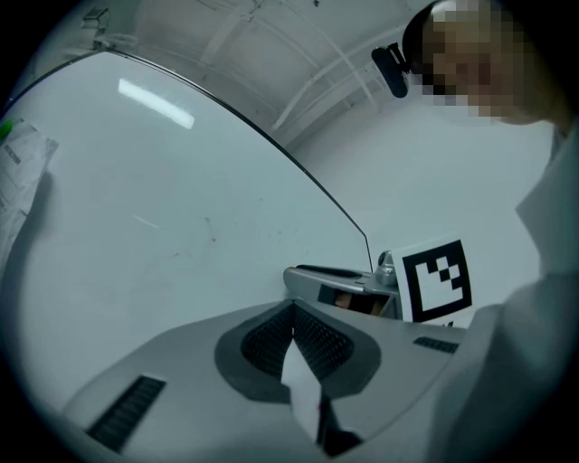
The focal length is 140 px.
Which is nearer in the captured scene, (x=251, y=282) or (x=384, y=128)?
(x=251, y=282)

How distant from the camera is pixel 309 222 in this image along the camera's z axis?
30.1cm

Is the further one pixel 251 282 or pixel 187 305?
pixel 251 282

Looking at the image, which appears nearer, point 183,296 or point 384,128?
point 183,296

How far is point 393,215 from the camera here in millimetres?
672

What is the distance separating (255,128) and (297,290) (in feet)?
1.069

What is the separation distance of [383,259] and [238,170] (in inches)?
9.21

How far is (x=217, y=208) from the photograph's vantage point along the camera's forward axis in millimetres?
153

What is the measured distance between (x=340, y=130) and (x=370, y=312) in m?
1.774

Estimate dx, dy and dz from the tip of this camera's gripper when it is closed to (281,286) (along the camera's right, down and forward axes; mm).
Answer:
(-20, 25, 79)

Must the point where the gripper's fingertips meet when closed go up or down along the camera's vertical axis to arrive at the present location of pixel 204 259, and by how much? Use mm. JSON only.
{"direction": "up", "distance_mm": 24}

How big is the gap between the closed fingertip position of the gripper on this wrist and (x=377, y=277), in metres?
0.078

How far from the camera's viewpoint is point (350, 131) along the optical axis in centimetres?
117.1

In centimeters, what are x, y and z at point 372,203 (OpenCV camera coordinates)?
(52.8, -18.5, 79.3)

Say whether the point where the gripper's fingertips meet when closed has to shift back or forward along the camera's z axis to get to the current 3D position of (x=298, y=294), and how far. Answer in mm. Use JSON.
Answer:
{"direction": "forward", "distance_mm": 40}

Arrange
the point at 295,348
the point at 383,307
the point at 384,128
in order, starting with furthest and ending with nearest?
the point at 384,128 > the point at 295,348 > the point at 383,307

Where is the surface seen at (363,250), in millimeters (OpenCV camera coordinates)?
(338, 89, 585)

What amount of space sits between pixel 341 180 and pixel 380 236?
58.5 cm

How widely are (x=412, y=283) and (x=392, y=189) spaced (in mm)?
900

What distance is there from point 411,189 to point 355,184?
0.397m

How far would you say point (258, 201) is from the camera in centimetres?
20.6

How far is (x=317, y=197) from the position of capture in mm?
377

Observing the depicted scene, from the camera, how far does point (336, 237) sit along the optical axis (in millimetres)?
390

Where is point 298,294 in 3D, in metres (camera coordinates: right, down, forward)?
(0.009, 0.073, 0.151)

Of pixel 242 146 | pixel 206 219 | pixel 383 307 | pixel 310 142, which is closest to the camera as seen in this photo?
pixel 383 307

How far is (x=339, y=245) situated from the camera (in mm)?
387

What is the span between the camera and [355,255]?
0.478 m
